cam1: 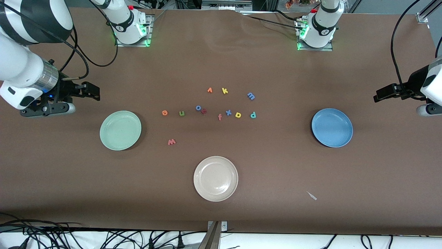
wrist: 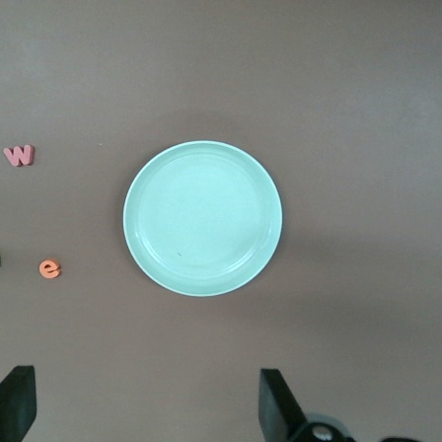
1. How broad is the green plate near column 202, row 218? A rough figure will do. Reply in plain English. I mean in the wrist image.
I'd say 20 centimeters.
